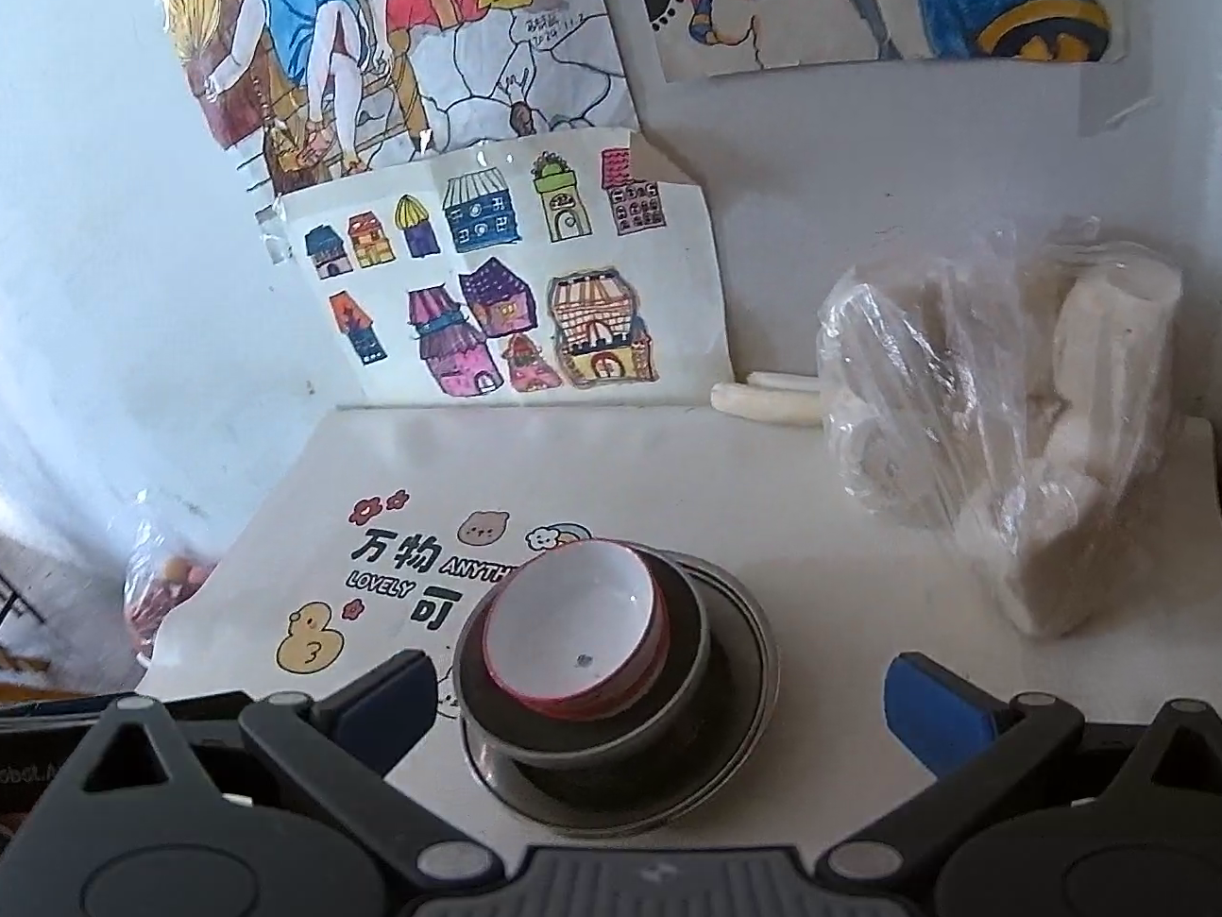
[request] Could a parallel gripper set to 180 mm close around the white bowl?
1: Yes
2: No
[reply] 1
[request] Along the viewing direction, how far away is the white bowl?
1: 625 mm
2: 323 mm
[reply] 2
